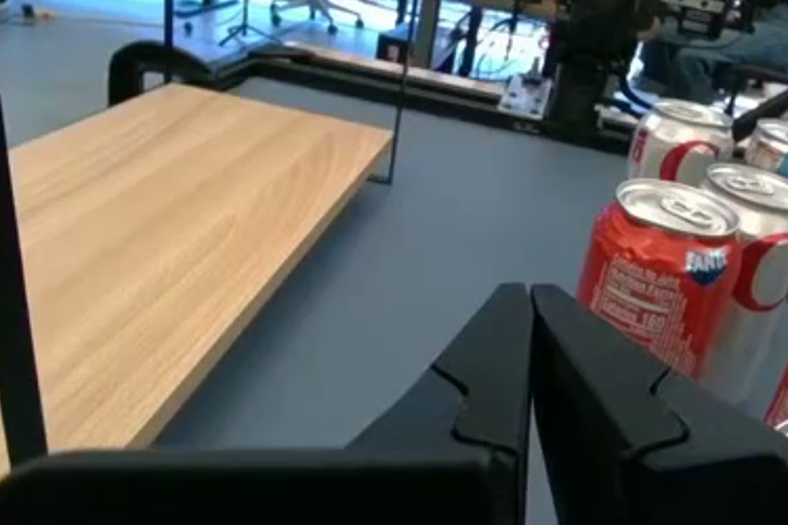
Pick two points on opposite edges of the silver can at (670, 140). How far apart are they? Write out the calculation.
Physical size: about 6.1 cm
Edge pixels: (636, 136), (732, 149)
Size in the image = sqrt((732 - 636)^2 + (149 - 136)^2) = 97 px
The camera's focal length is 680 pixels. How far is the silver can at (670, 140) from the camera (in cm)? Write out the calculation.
Distance from the camera = focal length * physical size / size in the image = 680 * 6.1 / 97 = 42.8 cm
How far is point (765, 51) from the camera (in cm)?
268.7
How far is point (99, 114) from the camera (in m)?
0.488
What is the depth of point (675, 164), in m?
0.440
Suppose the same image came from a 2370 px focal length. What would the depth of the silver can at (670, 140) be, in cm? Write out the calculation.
Distance from the camera = focal length * physical size / size in the image = 2370 * 6.1 / 97 = 149.0 cm
